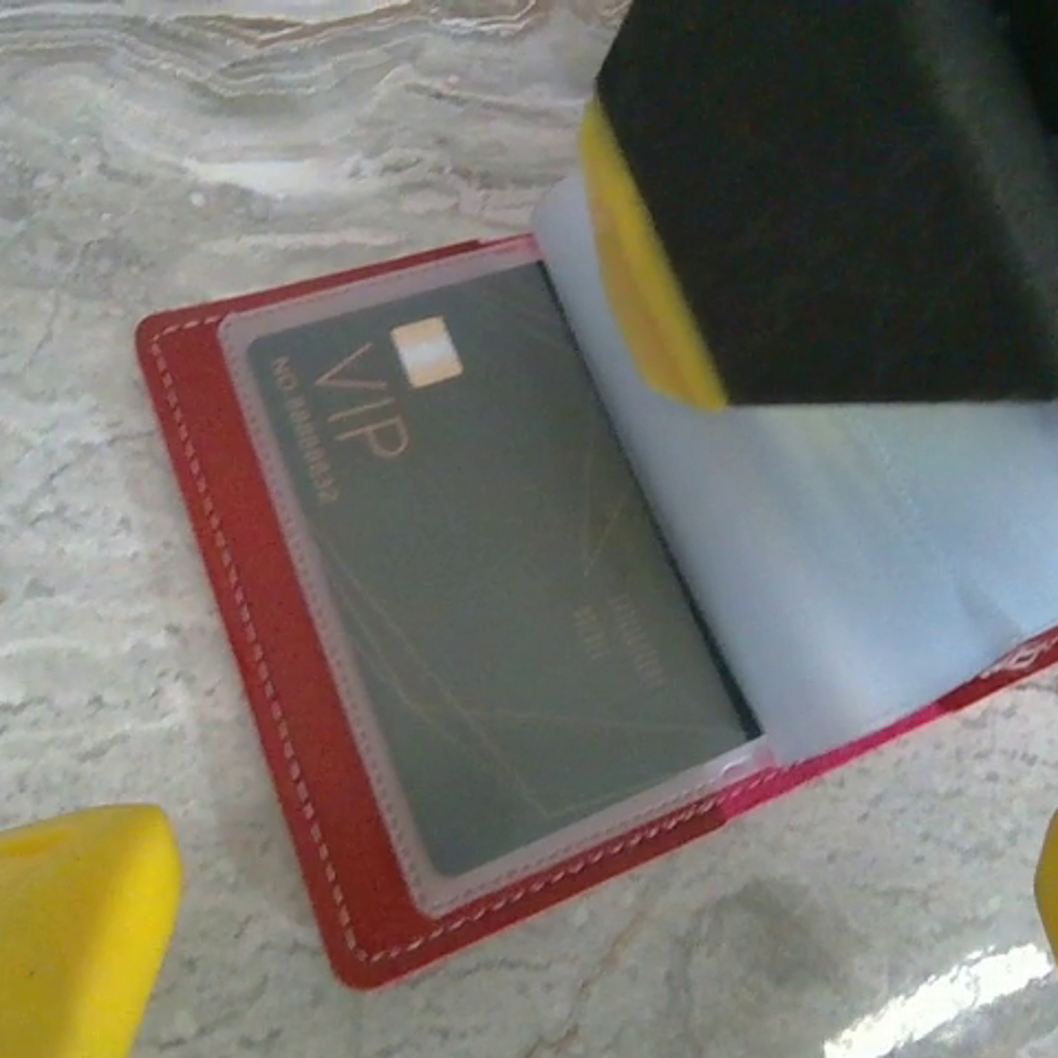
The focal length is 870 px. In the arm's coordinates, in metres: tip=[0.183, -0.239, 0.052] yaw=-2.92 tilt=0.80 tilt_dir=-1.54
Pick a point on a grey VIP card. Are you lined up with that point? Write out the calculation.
Grey VIP card: at (543, 677)
Going straight down, the gripper lands at: (560, 849)
Gap right in the picture ≈ -0.004 m
Gap up in the picture ≈ 0.024 m
Picture right, in the arm's axes = (cos(yaw), sin(yaw)) = (cos(-2.92), sin(-2.92)) = (-0.976, -0.220)
Picture up, in the arm's axes = (-sin(yaw), cos(yaw)) = (0.220, -0.976)
Move = gap right * picture right + gap up * picture up = -0.004 * (-0.976, -0.220) + 0.024 * (0.220, -0.976) = (0.009, -0.023) m
Target = tip + move = (0.183, -0.239) + (0.009, -0.023) = (0.192, -0.262) m
Length of the move = sqrt(0.009^2 + (-0.023)^2) = 0.025 m
Lined up (within 0.02 m)? 0.025 >= 0.02, so no
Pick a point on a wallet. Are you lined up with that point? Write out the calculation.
Wallet: at (556, 616)
Going straight down, the gripper lands at: (560, 849)
Gap right in the picture ≈ -0.002 m
Gap up in the picture ≈ 0.033 m
Picture right, in the arm's axes = (cos(yaw), sin(yaw)) = (cos(-2.92), sin(-2.92)) = (-0.976, -0.220)
Picture up, in the arm's axes = (-sin(yaw), cos(yaw)) = (0.220, -0.976)
Move = gap right * picture right + gap up * picture up = -0.002 * (-0.976, -0.220) + 0.033 * (0.220, -0.976) = (0.009, -0.032) m
Target = tip + move = (0.183, -0.239) + (0.009, -0.032) = (0.192, -0.271) m
Length of the move = sqrt(0.009^2 + (-0.032)^2) = 0.033 m
Lined up (within 0.02 m)? 0.033 >= 0.02, so no
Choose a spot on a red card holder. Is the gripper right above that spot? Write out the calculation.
Red card holder: at (380, 937)
Going straight down, the gripper lands at: (560, 849)
Gap right in the picture ≈ -0.024 m
Gap up in the picture ≈ -0.012 m
Picture right, in the arm's axes = (cos(yaw), sin(yaw)) = (cos(-2.92), sin(-2.92)) = (-0.976, -0.220)
Picture up, in the arm's axes = (-sin(yaw), cos(yaw)) = (0.220, -0.976)
Move = gap right * picture right + gap up * picture up = -0.024 * (-0.976, -0.220) + (-0.012) * (0.220, -0.976) = (0.021, 0.017) m
Target = tip + move = (0.183, -0.239) + (0.021, 0.017) = (0.204, -0.222) m
Length of the move = sqrt(0.021^2 + 0.017^2) = 0.027 m
Lined up (within 0.02 m)? 0.027 >= 0.02, so no
